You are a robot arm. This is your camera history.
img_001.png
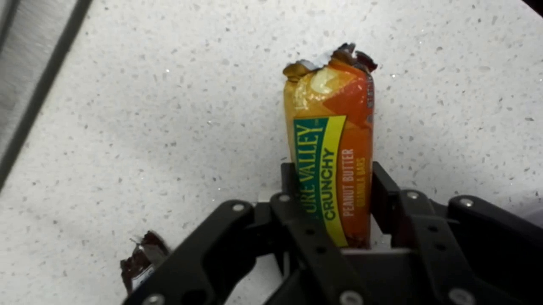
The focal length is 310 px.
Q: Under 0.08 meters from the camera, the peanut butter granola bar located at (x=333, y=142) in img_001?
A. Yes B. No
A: B. No
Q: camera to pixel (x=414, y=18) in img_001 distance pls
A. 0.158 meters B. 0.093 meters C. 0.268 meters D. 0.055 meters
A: A. 0.158 meters
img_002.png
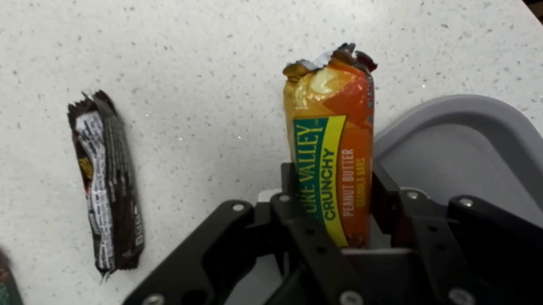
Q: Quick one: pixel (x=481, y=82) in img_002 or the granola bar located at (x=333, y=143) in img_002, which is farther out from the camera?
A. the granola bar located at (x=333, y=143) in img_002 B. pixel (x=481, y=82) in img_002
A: B. pixel (x=481, y=82) in img_002
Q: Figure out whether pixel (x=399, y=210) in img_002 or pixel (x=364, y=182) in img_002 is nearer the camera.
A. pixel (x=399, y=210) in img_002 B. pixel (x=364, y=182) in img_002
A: A. pixel (x=399, y=210) in img_002
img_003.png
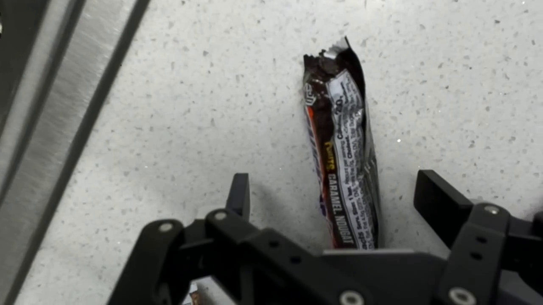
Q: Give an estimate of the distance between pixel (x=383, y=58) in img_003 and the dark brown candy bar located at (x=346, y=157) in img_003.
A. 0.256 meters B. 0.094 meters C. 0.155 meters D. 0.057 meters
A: D. 0.057 meters
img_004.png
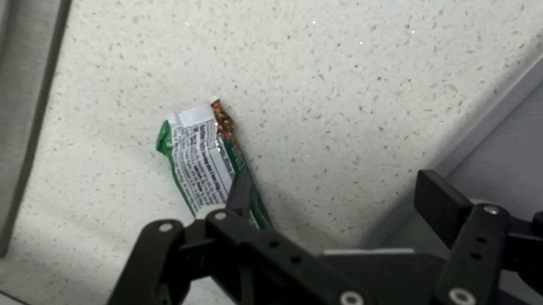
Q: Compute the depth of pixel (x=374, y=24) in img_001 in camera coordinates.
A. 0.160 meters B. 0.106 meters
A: A. 0.160 meters
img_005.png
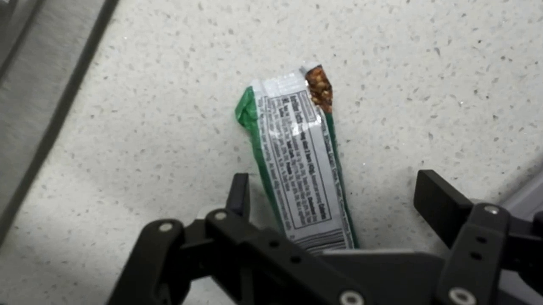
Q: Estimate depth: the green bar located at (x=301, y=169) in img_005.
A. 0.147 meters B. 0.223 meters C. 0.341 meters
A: A. 0.147 meters
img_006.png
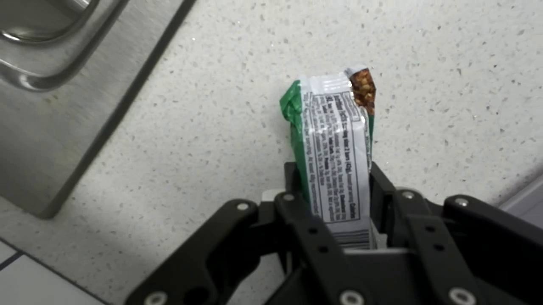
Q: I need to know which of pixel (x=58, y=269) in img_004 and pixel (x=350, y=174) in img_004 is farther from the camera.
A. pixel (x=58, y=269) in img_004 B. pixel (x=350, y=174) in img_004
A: A. pixel (x=58, y=269) in img_004
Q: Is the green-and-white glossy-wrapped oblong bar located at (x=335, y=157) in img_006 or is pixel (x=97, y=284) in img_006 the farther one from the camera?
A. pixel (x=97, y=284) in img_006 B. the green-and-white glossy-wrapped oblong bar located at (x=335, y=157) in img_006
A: A. pixel (x=97, y=284) in img_006
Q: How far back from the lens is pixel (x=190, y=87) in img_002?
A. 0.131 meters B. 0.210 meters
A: B. 0.210 meters
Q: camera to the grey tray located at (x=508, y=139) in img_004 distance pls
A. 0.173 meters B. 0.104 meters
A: A. 0.173 meters
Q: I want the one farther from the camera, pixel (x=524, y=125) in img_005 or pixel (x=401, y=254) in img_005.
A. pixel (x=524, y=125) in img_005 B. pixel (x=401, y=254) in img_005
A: A. pixel (x=524, y=125) in img_005
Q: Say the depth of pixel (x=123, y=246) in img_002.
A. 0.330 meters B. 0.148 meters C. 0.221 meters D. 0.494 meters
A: C. 0.221 meters
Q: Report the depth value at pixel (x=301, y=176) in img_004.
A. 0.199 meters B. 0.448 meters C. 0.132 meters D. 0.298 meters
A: A. 0.199 meters
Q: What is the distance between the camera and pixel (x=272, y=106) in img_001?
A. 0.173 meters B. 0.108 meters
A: A. 0.173 meters
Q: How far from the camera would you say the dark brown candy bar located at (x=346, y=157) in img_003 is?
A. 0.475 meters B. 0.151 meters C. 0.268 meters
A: B. 0.151 meters
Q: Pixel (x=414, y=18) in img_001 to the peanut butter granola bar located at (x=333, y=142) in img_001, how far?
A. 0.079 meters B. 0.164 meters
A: A. 0.079 meters
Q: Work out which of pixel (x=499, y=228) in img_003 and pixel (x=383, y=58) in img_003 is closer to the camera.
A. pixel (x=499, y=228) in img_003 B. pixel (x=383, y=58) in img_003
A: A. pixel (x=499, y=228) in img_003
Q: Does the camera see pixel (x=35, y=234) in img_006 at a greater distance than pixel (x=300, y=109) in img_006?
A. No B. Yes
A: B. Yes
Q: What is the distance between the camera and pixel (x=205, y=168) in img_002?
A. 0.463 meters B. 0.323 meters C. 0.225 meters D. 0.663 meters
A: C. 0.225 meters
